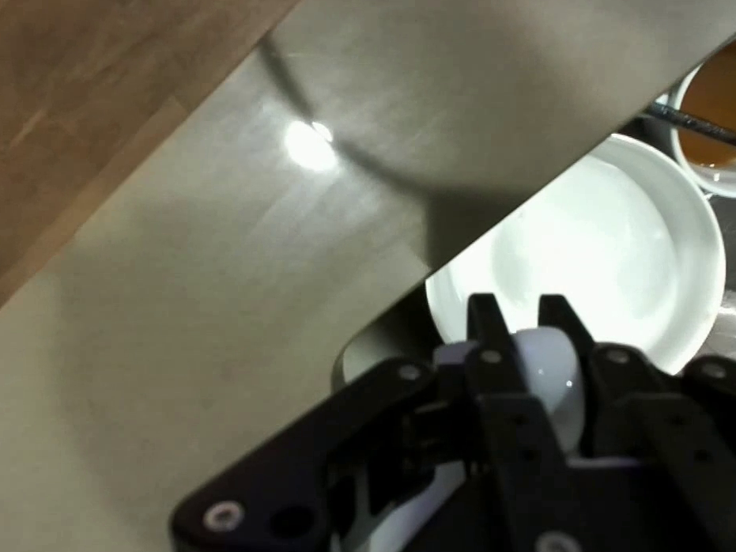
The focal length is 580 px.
camera-to-spot at pixel (x=424, y=66) distance: 18.0 centimetres
sensor-to-spot at pixel (x=431, y=261) distance: 20.1 centimetres
the spot at pixel (x=232, y=132) depth from viewpoint: 19.5 centimetres
lens-to-spot at pixel (x=575, y=270) distance: 35.6 centimetres
the spot at pixel (x=232, y=132) / the spot at pixel (x=126, y=258) distance: 6.2 centimetres
the spot at pixel (x=126, y=258) depth from viewpoint: 21.6 centimetres
the spot at pixel (x=258, y=362) camera distance: 22.5 centimetres
